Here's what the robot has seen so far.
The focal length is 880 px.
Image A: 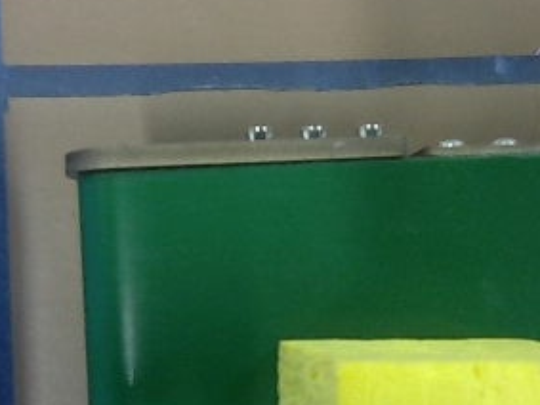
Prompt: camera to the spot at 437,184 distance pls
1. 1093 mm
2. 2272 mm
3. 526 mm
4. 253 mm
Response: 4.

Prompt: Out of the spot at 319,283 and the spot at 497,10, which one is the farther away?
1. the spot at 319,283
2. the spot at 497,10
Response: 2.

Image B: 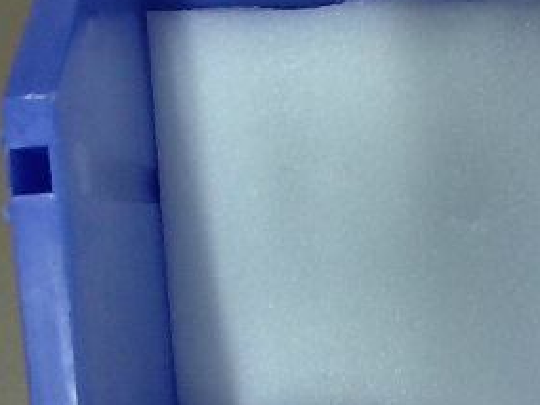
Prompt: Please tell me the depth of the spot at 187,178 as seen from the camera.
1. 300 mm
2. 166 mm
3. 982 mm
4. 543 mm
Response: 1.

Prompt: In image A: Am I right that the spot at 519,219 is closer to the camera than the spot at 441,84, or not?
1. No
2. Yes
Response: 2.

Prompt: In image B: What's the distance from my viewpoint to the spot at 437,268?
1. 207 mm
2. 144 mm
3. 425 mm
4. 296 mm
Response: 4.

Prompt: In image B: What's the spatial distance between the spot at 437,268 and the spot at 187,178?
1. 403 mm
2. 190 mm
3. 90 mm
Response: 3.

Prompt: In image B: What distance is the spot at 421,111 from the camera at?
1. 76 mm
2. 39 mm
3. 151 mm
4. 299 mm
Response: 4.

